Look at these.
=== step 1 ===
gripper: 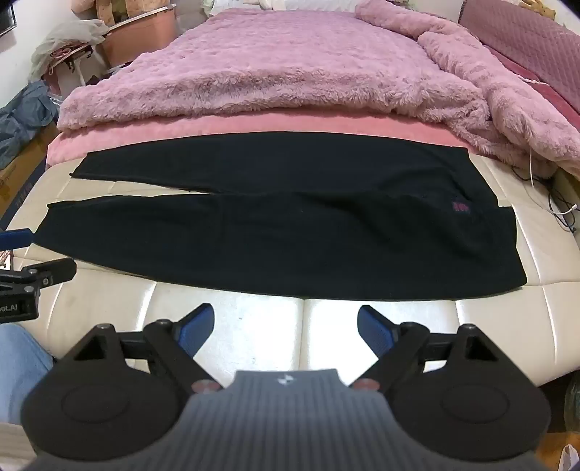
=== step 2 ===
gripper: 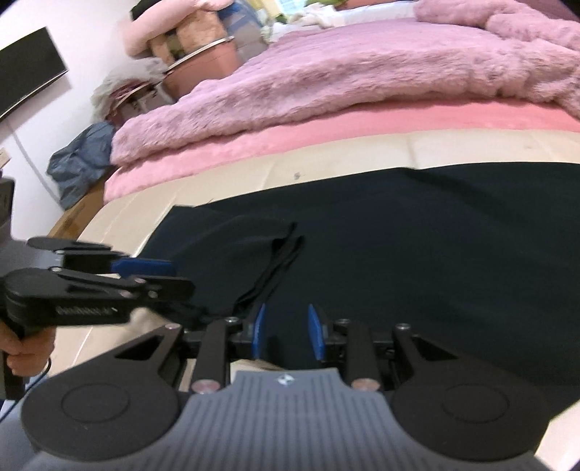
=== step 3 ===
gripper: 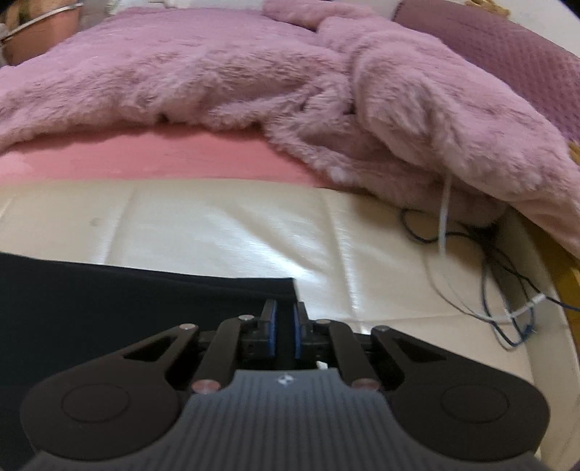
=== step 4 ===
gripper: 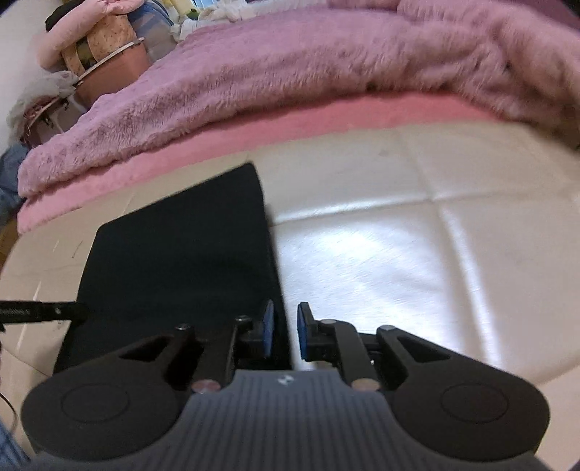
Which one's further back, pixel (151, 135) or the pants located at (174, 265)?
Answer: Pixel (151, 135)
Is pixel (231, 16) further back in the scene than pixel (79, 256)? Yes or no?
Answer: Yes
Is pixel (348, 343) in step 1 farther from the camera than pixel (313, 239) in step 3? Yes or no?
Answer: Yes
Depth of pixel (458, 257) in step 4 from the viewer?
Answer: Around 18.6 cm
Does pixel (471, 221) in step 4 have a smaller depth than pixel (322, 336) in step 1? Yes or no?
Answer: Yes
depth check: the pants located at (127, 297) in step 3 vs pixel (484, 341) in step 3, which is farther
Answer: Pixel (484, 341) in step 3
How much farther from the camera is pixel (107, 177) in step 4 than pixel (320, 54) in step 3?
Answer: 20.3 cm
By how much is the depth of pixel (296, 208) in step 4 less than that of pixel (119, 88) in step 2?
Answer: 92.1 cm
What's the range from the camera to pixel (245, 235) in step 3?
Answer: Around 20.6 cm
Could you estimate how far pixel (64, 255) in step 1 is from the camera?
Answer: Around 36.8 cm
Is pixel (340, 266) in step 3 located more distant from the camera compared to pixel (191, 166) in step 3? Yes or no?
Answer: No
